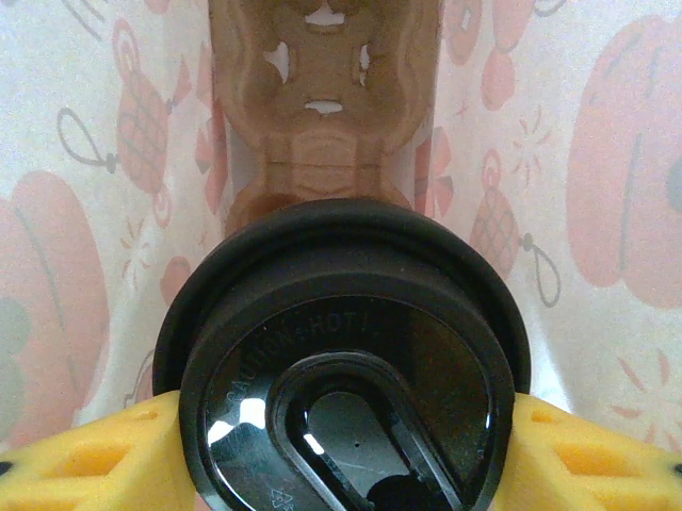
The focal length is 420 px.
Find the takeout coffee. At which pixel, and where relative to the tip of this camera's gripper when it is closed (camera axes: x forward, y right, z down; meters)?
(341, 350), offset (-0.017, 0.000, -0.019)

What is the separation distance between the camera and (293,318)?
74 mm

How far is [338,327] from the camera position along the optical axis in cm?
7.5

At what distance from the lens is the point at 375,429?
7.9cm

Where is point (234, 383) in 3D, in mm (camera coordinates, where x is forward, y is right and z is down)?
(76, -19, 23)

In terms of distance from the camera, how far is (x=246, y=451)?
79 millimetres

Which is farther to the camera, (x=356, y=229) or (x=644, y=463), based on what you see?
(x=356, y=229)

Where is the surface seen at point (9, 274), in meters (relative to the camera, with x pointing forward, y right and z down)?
(0.075, -0.060, 0.003)

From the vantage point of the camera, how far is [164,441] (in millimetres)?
71

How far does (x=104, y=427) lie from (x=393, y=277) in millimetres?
58

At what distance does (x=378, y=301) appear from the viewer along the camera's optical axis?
74 millimetres

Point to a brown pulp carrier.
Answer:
(324, 106)

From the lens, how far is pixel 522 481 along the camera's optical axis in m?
0.066

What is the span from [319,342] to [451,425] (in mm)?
30

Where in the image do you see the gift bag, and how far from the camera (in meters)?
(65, 212), 0.091 meters

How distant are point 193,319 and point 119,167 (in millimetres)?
55

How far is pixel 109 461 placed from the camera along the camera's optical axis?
70mm
